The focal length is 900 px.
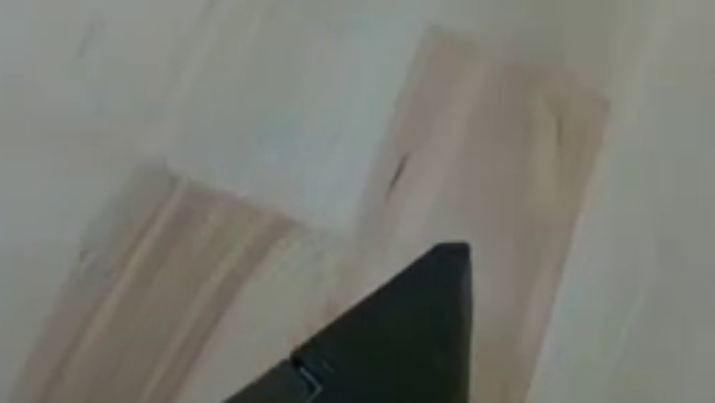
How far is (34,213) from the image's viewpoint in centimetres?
17.9

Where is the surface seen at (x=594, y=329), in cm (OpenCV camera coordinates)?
(5.0, 2.7, 18.6)

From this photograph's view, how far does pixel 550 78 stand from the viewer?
7.68 inches

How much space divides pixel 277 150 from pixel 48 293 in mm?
48

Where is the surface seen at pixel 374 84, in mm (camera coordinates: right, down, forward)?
(4, -25, 190)

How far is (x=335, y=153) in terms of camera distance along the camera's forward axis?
187mm

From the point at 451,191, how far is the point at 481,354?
34 mm

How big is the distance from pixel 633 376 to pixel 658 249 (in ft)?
0.09

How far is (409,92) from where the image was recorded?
7.51 inches

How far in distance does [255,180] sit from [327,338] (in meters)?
0.10

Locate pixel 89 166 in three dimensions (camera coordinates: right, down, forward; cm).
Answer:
(-4.9, -0.7, 18.2)

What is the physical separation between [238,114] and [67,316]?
48mm

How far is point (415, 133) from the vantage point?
7.46 inches

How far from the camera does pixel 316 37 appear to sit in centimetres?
19.1

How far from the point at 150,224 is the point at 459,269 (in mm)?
96

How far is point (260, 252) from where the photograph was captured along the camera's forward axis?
0.18m

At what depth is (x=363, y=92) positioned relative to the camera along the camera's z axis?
0.623 feet

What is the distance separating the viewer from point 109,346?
0.18 metres
